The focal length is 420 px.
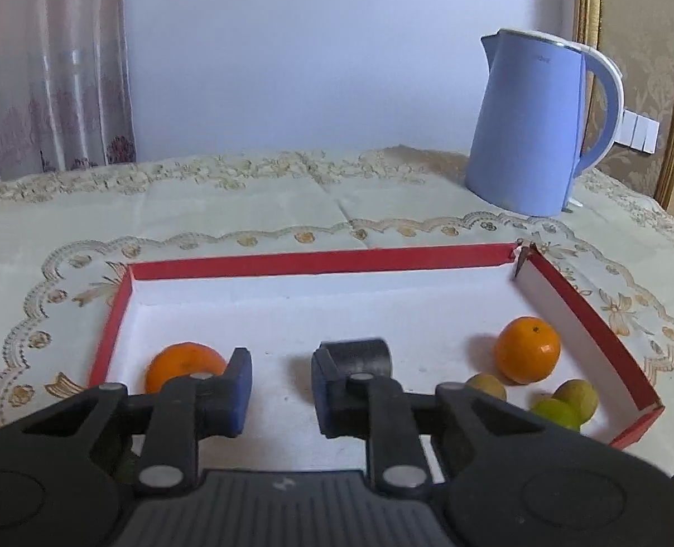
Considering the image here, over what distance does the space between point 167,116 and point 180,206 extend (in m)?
0.854

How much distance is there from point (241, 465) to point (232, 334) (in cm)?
9.6

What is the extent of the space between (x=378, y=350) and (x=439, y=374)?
0.071 meters

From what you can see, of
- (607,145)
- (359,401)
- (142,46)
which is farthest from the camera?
(142,46)

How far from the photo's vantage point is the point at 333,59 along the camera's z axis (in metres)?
0.988

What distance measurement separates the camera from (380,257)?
30.3 cm

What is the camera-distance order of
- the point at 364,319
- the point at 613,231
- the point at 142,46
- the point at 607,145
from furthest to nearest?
1. the point at 142,46
2. the point at 613,231
3. the point at 607,145
4. the point at 364,319

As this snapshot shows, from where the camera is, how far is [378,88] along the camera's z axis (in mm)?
1025

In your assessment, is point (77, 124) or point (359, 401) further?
point (77, 124)

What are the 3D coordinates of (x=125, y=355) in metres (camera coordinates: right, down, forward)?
(-0.126, 0.051, 0.224)

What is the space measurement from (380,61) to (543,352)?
963 mm

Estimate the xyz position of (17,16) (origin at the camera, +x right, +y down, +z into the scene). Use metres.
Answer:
(-0.691, -0.575, 0.579)

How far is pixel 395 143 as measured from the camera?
3.624 feet

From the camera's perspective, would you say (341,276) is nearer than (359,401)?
No

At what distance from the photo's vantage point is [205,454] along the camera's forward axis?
18.3 cm

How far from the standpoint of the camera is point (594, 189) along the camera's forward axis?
2.094 ft

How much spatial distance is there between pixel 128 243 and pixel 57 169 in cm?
83.9

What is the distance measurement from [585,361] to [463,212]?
0.256 metres

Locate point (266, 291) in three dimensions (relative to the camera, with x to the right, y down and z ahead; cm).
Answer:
(-4.9, 1.3, 28.6)

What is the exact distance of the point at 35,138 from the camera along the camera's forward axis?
30.81 inches

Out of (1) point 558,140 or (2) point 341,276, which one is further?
(1) point 558,140

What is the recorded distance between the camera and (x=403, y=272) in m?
0.311

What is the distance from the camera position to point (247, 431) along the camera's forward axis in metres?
0.199
